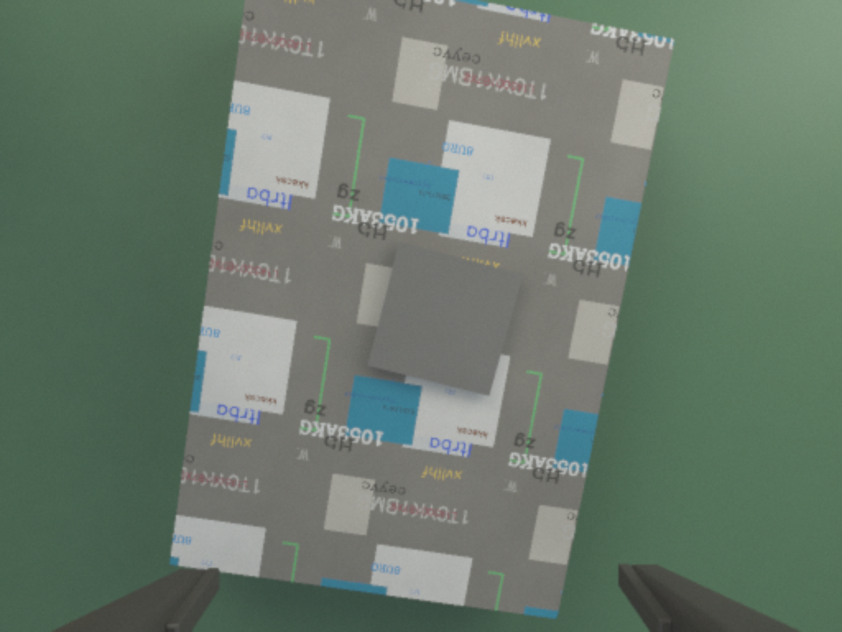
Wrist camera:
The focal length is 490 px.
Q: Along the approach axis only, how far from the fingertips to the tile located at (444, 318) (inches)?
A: The tile located at (444, 318): 3.8in.
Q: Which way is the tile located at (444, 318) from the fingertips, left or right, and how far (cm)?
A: Looks like 1.1cm right.
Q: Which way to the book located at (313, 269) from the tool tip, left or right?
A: Easy: left.
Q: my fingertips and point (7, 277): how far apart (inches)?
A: My estimate: 9.6in.
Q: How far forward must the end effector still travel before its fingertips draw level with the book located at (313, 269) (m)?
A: Roughly 0.098m ahead of the tips.
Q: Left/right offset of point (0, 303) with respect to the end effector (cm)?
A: 19.8cm left, approximately.
